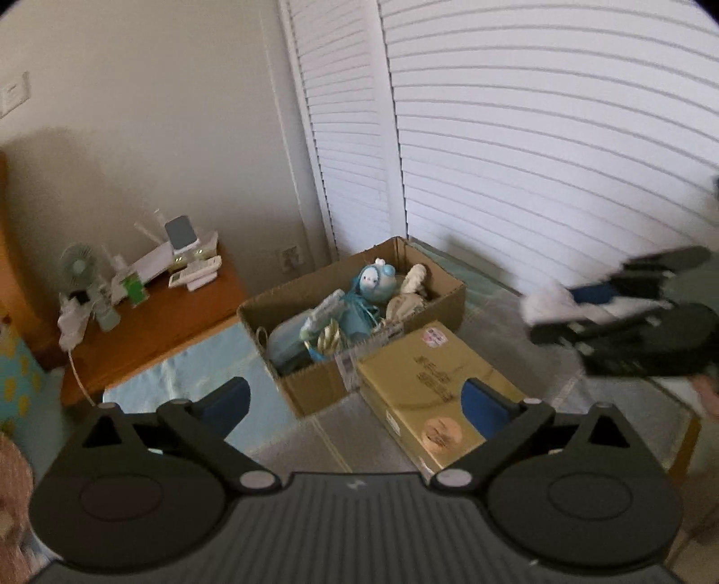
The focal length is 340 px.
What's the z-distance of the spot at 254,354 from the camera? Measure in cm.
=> 40.8 cm
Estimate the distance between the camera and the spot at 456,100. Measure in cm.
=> 36.8 cm
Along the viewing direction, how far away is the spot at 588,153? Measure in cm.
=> 25.5 cm
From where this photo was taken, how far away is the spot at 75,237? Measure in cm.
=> 65.9 cm
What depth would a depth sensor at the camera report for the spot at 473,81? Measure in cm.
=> 32.7 cm
